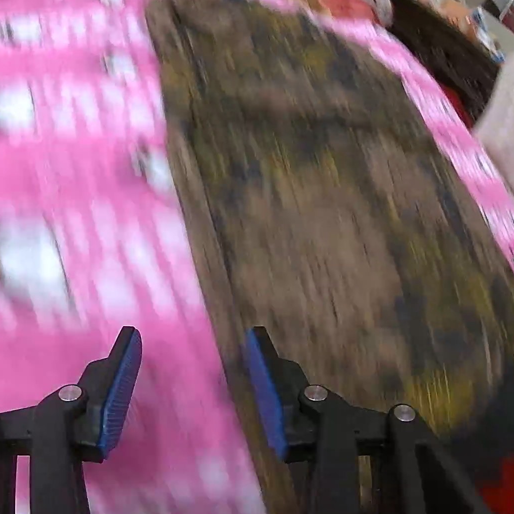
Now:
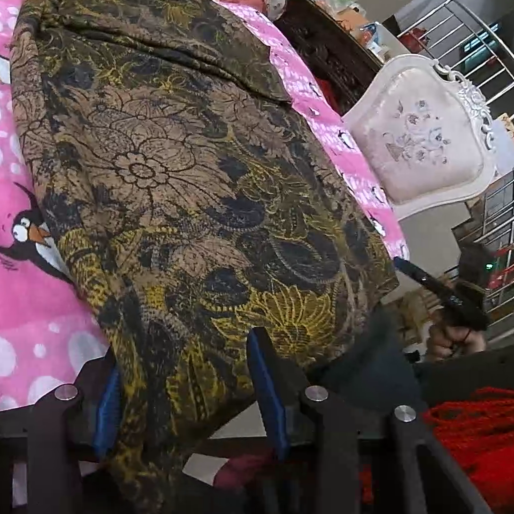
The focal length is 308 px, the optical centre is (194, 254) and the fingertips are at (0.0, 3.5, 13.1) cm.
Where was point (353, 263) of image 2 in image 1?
[494, 321]
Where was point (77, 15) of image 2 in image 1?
[227, 99]
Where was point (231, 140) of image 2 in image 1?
[394, 216]
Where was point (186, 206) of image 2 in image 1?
[363, 311]
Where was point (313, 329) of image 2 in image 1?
[454, 412]
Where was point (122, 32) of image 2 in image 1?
[275, 108]
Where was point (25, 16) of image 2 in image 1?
[173, 112]
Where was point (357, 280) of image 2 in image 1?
[497, 351]
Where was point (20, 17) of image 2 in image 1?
[168, 113]
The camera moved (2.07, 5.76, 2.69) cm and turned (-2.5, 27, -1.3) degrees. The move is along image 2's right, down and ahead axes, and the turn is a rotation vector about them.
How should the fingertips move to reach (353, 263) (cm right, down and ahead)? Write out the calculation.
Match in image 1: (494, 321)
Lens distortion: too large to triangulate
Depth ≈ 26.7 cm
Right of the camera ≈ 15.2 cm
Down from the camera ≈ 0.9 cm
Offset = (right, down, depth) - fingertips = (15.2, 0.9, 26.7) - (0.0, 3.5, 13.1) = (15.2, -2.6, 13.6) cm
Between the fingers? no
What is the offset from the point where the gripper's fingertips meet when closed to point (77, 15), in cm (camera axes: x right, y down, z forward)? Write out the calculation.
Match in image 1: (227, 99)
Lens distortion: too large to triangulate
Depth ≈ 18.7 cm
Right of the camera ≈ -9.9 cm
Down from the camera ≈ -20.2 cm
Offset = (right, down, depth) - fingertips = (-9.9, -20.2, 18.7) - (0.0, 3.5, 13.1) = (-9.9, -23.7, 5.6) cm
Between the fingers? no
